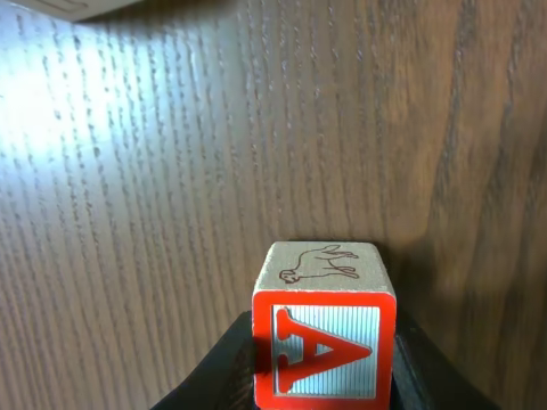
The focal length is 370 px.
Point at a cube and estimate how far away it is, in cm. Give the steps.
Pixel: (324, 300)
Edge pixels: (253, 325), (394, 325)
Size in the image = 394 - 253 = 141 px
Real size ≈ 2.9 cm
Depth = focal length × real size / size in the image = 370 × 2.9 / 141 = 7.6 cm
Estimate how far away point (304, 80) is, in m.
0.099
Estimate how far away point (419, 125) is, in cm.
10.1
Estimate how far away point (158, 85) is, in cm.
10.0
